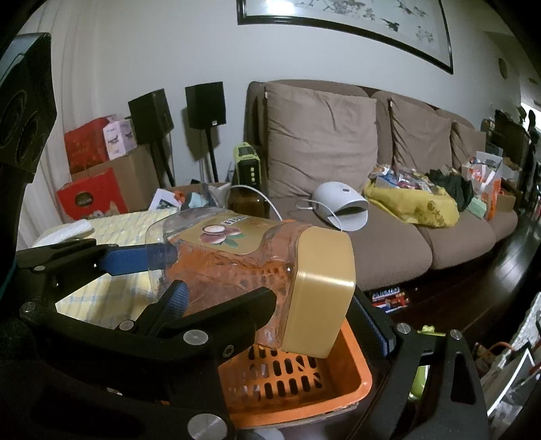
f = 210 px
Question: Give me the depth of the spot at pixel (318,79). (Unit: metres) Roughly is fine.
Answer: 0.94 metres

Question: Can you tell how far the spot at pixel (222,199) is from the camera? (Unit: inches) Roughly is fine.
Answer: 30 inches

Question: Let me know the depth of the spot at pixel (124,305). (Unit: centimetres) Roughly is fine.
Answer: 22 centimetres

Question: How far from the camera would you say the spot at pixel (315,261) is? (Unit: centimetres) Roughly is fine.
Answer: 9 centimetres

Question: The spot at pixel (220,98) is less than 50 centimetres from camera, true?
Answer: nope

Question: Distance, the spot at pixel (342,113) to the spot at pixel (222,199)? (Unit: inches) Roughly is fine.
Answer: 26 inches

